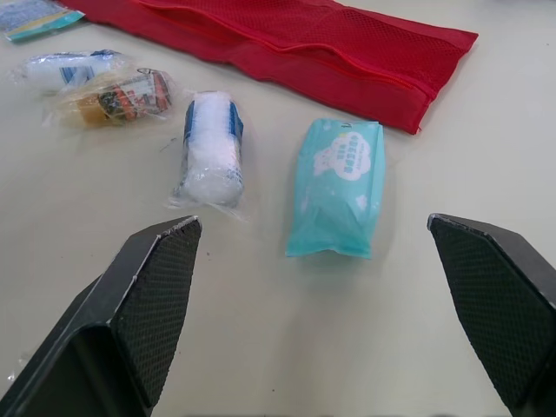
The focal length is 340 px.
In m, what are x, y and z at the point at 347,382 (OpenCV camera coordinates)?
(0.025, 0.066, 0.128)

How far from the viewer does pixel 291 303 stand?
150 mm

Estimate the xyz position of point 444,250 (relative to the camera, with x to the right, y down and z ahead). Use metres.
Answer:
(0.045, 0.012, 0.094)

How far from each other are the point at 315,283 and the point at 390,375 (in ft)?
0.16

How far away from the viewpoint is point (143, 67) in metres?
0.29

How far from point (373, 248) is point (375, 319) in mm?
36

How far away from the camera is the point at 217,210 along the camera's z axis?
18.7 centimetres

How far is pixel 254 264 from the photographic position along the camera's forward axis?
0.16m

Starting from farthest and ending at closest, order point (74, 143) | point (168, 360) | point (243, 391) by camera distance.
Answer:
point (74, 143) → point (243, 391) → point (168, 360)

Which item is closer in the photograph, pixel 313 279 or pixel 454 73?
pixel 313 279

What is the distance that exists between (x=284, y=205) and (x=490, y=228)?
12.1 centimetres

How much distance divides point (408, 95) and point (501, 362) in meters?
0.21

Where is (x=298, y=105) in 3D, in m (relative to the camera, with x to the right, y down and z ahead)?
(0.013, -0.075, 0.249)

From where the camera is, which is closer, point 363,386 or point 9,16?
point 363,386

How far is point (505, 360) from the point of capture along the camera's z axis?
6.8 cm

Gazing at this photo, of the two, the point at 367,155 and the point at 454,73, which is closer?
the point at 367,155

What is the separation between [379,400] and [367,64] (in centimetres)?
23.7

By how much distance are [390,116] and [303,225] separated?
113 millimetres

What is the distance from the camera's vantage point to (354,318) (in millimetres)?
144

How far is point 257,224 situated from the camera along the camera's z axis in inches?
7.09

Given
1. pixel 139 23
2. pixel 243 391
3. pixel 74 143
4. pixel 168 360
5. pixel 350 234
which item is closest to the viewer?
pixel 168 360

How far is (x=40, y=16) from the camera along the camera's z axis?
0.35 metres

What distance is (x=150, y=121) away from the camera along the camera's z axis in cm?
24.2
